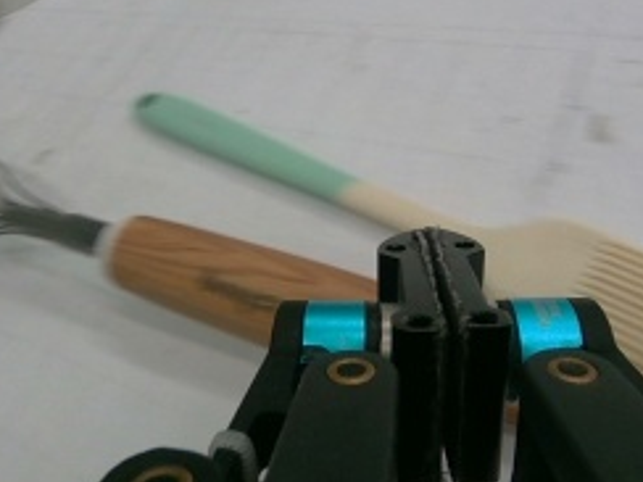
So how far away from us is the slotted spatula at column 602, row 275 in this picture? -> Maybe 4.9 inches.
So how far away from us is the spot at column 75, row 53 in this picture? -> Maybe 10.6 inches.
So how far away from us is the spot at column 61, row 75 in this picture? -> Maybe 10.3 inches.
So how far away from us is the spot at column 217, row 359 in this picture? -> Maybe 6.0 inches.
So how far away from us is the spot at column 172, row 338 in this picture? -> Maybe 6.3 inches.
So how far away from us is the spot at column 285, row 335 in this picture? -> Maybe 3.2 inches.
